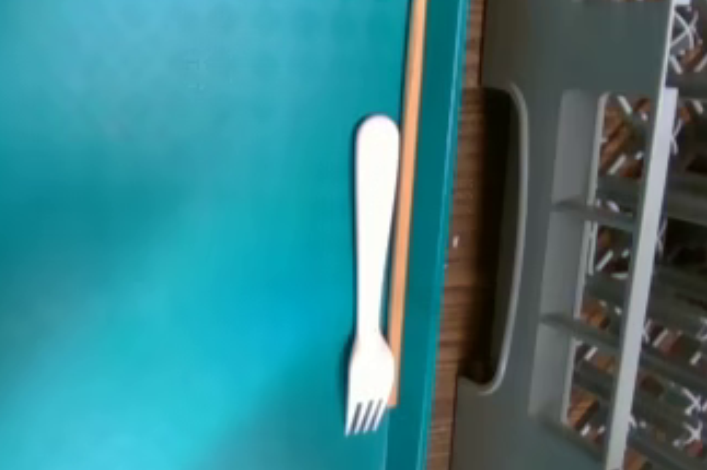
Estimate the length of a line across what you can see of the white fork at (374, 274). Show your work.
Physical size ≈ 16.0 cm
Edge pixels: (369, 432), (380, 117)
Size in the image = sqrt((380 - 369)^2 + (432 - 117)^2) = 315 px
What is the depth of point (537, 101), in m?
0.32
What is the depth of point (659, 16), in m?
0.26
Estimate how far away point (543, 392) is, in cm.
33.6
